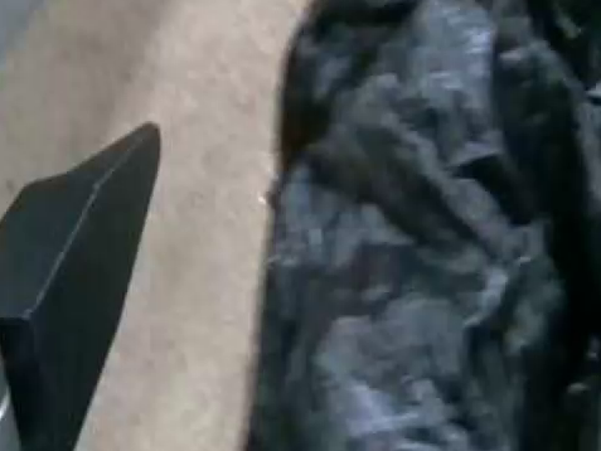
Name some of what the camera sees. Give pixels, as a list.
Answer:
- liner (435, 217)

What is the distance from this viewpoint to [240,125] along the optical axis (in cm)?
40.8

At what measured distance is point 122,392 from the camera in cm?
36.1

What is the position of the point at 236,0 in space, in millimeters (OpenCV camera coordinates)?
(-46, -121, 435)

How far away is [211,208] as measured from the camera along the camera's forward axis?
15.46 inches

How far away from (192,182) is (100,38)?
0.363 ft

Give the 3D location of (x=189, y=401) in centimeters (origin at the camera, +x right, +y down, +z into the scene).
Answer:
(-6.2, 7.3, 35.5)

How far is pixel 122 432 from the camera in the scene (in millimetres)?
355

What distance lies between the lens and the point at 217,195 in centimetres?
39.5

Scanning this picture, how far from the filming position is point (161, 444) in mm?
349

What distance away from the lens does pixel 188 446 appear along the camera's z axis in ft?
1.138

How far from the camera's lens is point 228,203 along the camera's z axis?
0.394 m
